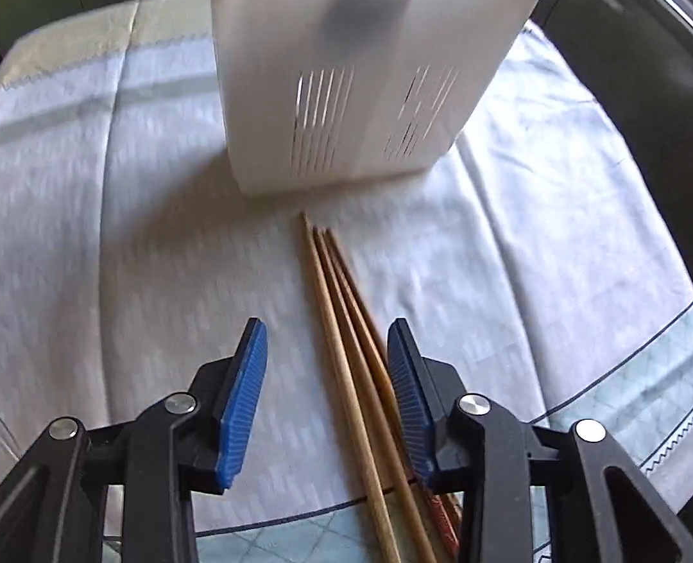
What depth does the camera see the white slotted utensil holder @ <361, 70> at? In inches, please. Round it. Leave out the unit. 6
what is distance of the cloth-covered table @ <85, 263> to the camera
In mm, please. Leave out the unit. 193
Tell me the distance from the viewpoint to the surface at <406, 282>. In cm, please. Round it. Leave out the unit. 22
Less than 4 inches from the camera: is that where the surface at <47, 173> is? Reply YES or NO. NO
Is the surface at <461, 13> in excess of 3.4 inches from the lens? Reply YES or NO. YES
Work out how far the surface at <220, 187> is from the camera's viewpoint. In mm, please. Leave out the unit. 224
